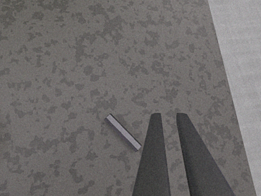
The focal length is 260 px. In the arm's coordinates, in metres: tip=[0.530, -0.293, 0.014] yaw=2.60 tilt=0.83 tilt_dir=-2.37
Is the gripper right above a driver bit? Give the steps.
Driver bit: pixel (123, 132)
Where the gripper would land, going straight down: (127, 139)
Error right in the picture ≈ -0.003 m
Error up in the picture ≈ 0.004 m
Picture right, in the arm's axes = (cos(yaw), sin(yaw)) = (cos(2.60), sin(2.60)) = (-0.857, 0.516)
Picture up, in the arm's axes = (-sin(yaw), cos(yaw)) = (-0.516, -0.857)
Move = error right * picture right + error up * picture up = -0.003 * (-0.857, 0.516) + 0.004 * (-0.516, -0.857) = (0.001, -0.005) m
Goal = tip + move = (0.530, -0.293) + (0.001, -0.005) = (0.531, -0.298) m
Distance to move = sqrt(0.001^2 + (-0.005)^2) = 0.005 m
Lined up (within 0.02 m)? 0.005 < 0.02, so yes
